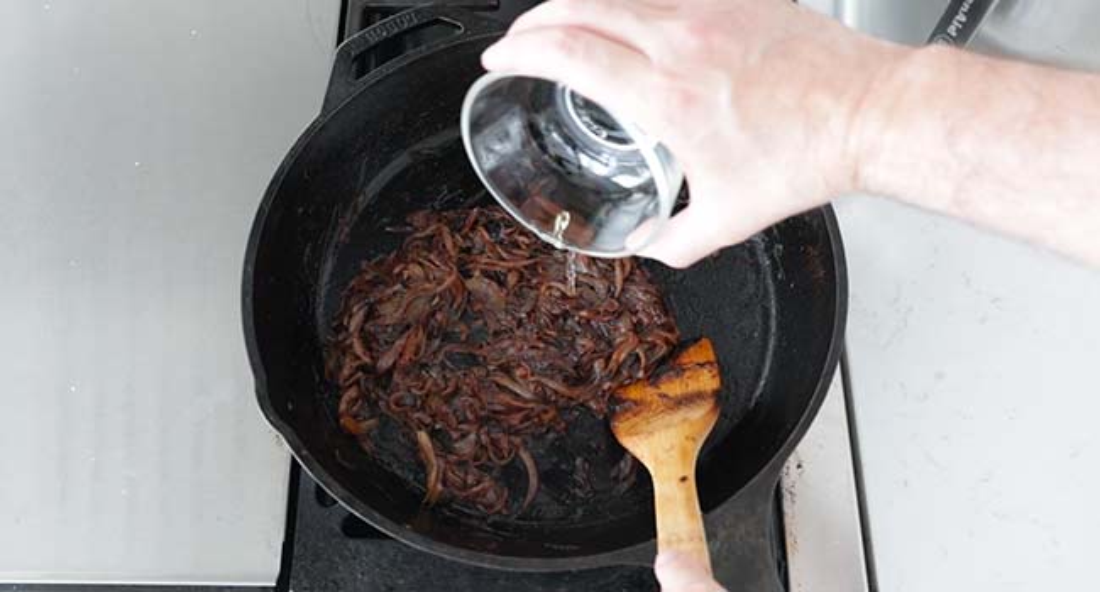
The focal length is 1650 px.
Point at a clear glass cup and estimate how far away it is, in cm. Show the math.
Location: (567, 164)
Edges: (466, 100), (662, 225)
Apparent size = √((662 - 466)² + (225 - 100)²) = 232 px
Physical size ≈ 8.9 cm
Depth = focal length · physical size / apparent size = 1650 · 8.9 / 232 = 63.3 cm
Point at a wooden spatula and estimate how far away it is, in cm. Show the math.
Location: (672, 440)
Edges: (672, 361), (674, 548)
Apparent size = √((674 - 672)² + (548 - 361)²) = 187 px
Physical size ≈ 8.1 cm
Depth = focal length · physical size / apparent size = 1650 · 8.1 / 187 = 71.5 cm
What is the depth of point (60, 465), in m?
0.71
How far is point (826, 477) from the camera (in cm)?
71.5
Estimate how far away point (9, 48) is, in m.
0.79
